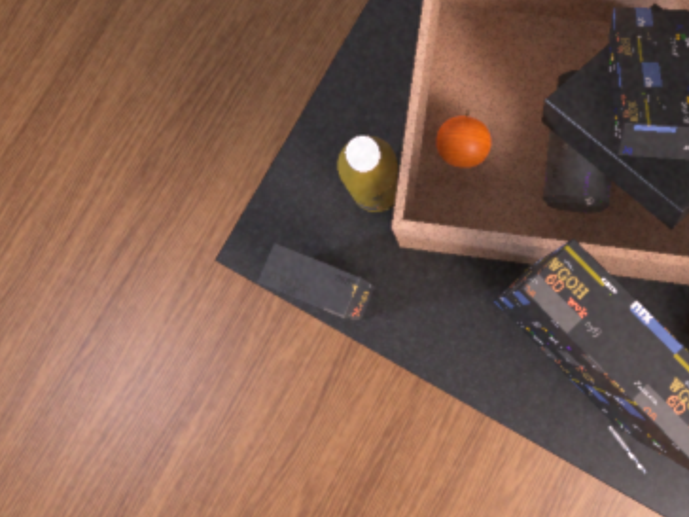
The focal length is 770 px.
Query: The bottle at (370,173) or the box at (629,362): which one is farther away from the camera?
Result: The bottle.
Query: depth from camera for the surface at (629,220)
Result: About 83.8 cm.
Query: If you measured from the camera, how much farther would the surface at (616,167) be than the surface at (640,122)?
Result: About 10.0 cm.
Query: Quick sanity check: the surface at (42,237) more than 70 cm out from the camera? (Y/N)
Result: Y.
